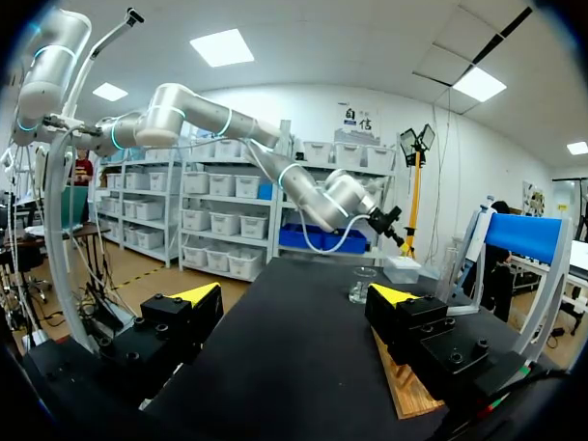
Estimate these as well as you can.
How far away does the spot at (316, 86) sit from the point where this was shot? Use m.
Answer: Roughly 2.32 m
The spot at (403, 139) or the spot at (334, 374), which one's closer?
Answer: The spot at (334, 374)
For this image, determine the depth of the spot at (226, 264). Use m.
Answer: Roughly 2.11 m
Looking at this photo, what's the depth of the spot at (152, 268)? Use m.
Answer: Roughly 2.06 m
The spot at (363, 173) is how far from the spot at (152, 268)? Use m.
Answer: Roughly 2.74 m
4 m: is the spot at (363, 173) farther than that from the camera? Return a boolean.
Answer: False
